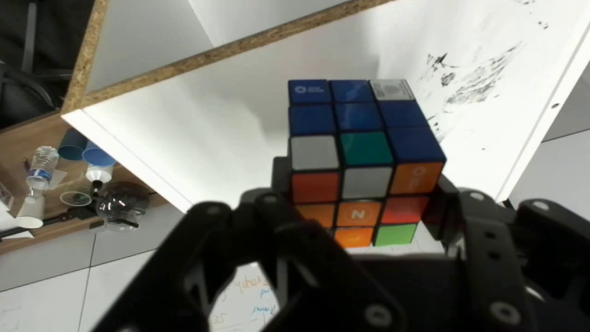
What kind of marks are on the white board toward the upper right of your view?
Black smudges and scuffs

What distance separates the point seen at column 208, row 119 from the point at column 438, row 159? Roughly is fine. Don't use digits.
fifteen centimetres

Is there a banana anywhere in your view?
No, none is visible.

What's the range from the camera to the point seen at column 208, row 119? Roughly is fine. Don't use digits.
twenty-two centimetres

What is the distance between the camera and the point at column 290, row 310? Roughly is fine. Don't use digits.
eight centimetres

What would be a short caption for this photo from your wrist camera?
Gripper holding a colourful puzzle cube

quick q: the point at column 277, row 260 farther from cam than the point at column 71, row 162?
nope

